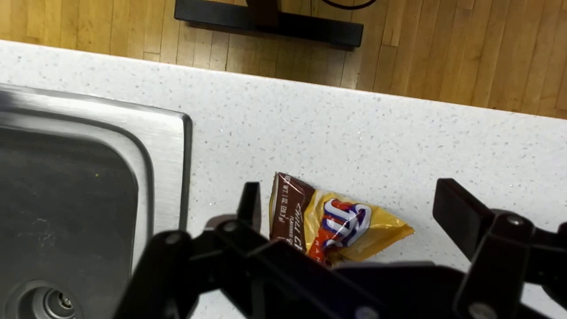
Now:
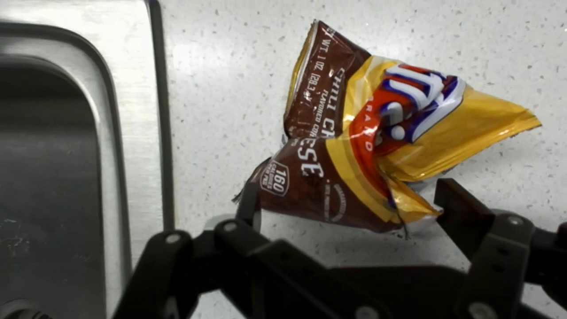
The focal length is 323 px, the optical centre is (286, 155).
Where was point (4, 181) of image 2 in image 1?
[40, 189]
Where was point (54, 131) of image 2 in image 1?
[87, 158]
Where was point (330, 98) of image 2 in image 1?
[295, 222]
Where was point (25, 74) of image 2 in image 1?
[85, 143]
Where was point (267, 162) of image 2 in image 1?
hidden
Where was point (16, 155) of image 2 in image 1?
[52, 171]
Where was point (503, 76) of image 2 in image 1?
[413, 206]
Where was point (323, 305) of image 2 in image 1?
on the gripper
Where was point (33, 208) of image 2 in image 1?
[62, 213]
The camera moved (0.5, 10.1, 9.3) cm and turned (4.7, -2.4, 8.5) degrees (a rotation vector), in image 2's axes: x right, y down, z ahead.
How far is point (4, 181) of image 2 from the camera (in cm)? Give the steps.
Match in image 1: (40, 189)
Lens distortion: small
With the camera's turn undone = (40, 189) rotated by (-4.7, 2.4, -8.5) degrees = (66, 249)
Parallax in y = 249 - 181 = 68 px
Pixels from centre = 249 - 155 = 94 px
Depth = (focal length * move down - pixels from centre * move ahead) / parallax = (323 * 10.1 - 94 * 9.3) / 68 = (3262.3 - 874.2) / 68 = 2388.1 / 68 = 35.1 cm
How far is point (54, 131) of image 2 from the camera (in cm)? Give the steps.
Match in image 1: (87, 158)
Lens distortion: small
With the camera's turn undone = (87, 158) rotated by (-4.7, 2.4, -8.5) degrees = (108, 212)
Parallax in y = 212 - 131 = 81 px
Pixels from centre = 212 - 155 = 57 px
Depth = (focal length * move down - pixels from centre * move ahead) / parallax = (323 * 10.1 - 57 * 9.3) / 81 = (3262.3 - 530.1) / 81 = 2732.2 / 81 = 33.7 cm
